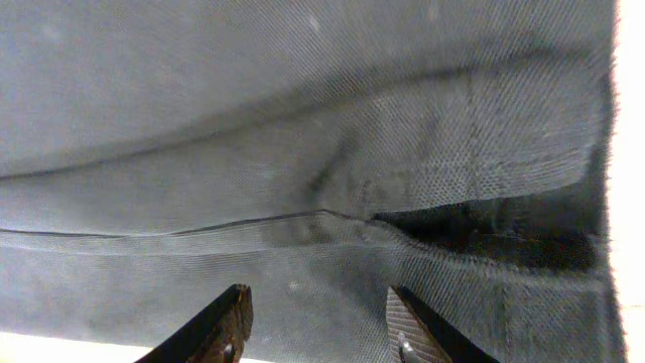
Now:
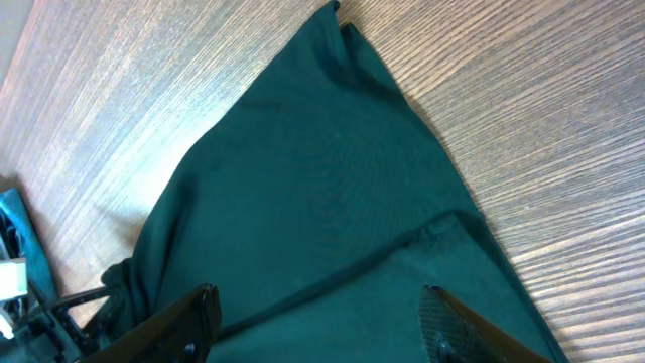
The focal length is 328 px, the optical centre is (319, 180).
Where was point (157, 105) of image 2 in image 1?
out of view
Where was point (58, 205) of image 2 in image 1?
out of view
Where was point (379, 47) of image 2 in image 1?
out of view
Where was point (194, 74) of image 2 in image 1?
out of view
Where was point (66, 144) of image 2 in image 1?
out of view
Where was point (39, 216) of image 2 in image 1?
out of view
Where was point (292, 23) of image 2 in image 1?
out of view
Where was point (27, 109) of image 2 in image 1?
out of view
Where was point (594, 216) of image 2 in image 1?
out of view
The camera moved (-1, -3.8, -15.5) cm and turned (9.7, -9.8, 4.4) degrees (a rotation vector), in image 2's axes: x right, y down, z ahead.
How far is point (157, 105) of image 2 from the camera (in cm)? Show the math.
In image 1: out of view, so can't triangulate
Depth by eye ≈ 33.9 cm
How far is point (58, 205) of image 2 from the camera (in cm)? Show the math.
In image 1: out of view, so can't triangulate
Depth by eye ≈ 48.2 cm
